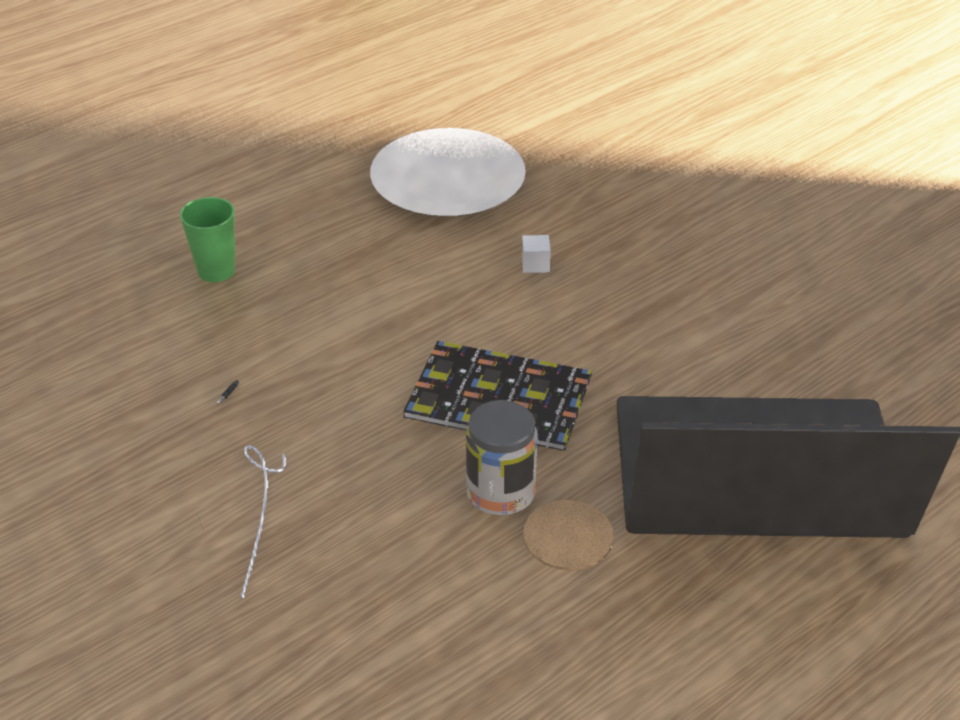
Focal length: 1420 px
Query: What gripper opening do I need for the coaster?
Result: 0.3 feet.
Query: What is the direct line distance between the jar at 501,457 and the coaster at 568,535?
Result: 0.4 feet.
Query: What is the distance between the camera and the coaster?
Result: 5.1 feet.
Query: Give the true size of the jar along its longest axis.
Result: 0.4 feet.
